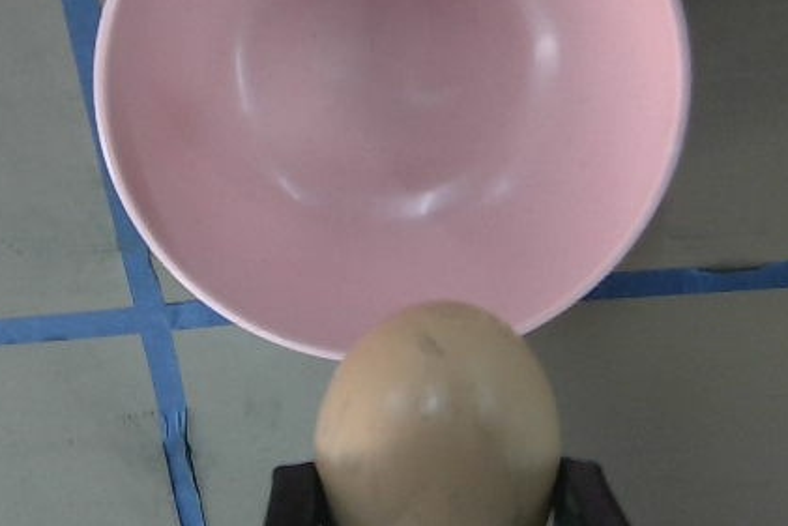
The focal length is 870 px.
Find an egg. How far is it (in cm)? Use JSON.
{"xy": [438, 427], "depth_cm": 14.3}
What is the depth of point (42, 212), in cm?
26.7
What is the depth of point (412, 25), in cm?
23.3
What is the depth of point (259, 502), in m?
0.313
